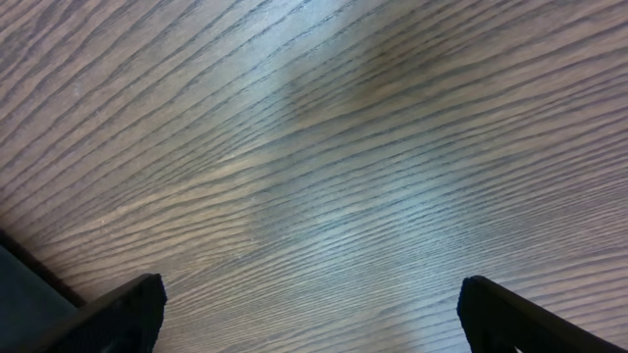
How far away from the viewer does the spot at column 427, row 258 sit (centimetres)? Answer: About 22.8 cm.
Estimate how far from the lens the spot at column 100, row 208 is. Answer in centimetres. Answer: Maybe 23.8 cm.
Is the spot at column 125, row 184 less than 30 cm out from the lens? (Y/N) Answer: Y.
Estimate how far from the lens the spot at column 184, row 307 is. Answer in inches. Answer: It's about 11.0 in away.
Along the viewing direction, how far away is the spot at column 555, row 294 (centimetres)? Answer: Roughly 23.2 cm.
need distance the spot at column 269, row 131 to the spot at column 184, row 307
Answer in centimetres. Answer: My estimate is 18.7 cm.
